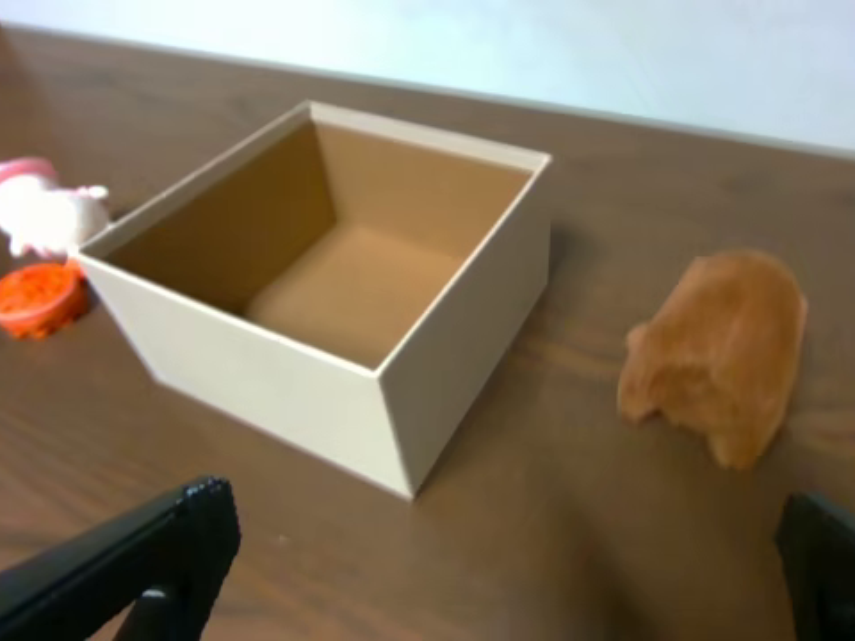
### The plush at (711, 365), left or right of the fingertips, and how much? I need it in inches.
3.9 inches right or so.

### Forward gap along the gripper's pointing direction between gripper tips and the plush at (711, 365)? I need it in inches.
About 6.7 inches along the axis.

